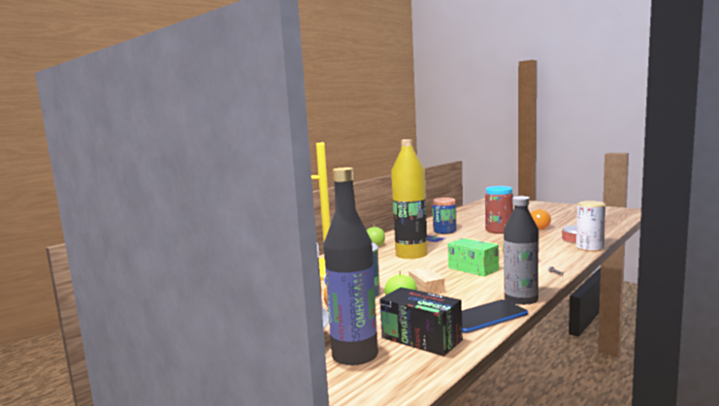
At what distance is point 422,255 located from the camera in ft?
4.118

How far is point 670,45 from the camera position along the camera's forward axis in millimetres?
216

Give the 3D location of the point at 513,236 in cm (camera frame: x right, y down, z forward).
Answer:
(29.4, 6.5, 90.0)

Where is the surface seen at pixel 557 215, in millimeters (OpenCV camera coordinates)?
(688, 44, 1642)

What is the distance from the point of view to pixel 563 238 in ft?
4.354

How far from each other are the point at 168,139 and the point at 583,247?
3.508 ft

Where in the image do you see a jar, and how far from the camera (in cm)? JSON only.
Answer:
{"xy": [498, 207], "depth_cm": 142.9}

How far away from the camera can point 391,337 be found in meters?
0.800

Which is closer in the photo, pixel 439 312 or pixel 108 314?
pixel 439 312

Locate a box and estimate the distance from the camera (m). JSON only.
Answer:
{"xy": [473, 257], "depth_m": 1.093}

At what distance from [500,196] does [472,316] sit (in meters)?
0.644

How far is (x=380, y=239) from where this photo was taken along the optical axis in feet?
4.453

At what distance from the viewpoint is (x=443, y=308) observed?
0.743 meters

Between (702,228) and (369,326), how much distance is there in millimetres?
527

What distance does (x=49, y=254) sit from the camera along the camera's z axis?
94.1cm

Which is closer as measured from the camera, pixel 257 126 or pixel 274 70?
pixel 274 70

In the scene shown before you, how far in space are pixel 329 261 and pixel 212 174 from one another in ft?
0.892

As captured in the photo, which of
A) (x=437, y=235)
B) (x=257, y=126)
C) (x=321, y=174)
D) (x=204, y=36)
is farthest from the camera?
(x=437, y=235)

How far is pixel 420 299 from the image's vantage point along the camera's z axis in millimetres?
784
